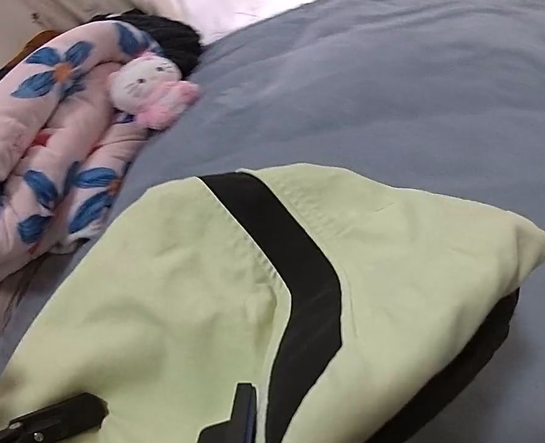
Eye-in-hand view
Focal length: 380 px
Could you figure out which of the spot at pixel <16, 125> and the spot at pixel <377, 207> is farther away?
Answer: The spot at pixel <16, 125>.
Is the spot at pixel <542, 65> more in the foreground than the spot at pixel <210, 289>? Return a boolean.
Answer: False
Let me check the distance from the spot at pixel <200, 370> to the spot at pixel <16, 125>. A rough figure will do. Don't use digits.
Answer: Sixty-nine centimetres.
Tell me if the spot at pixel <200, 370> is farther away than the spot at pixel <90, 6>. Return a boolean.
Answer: False
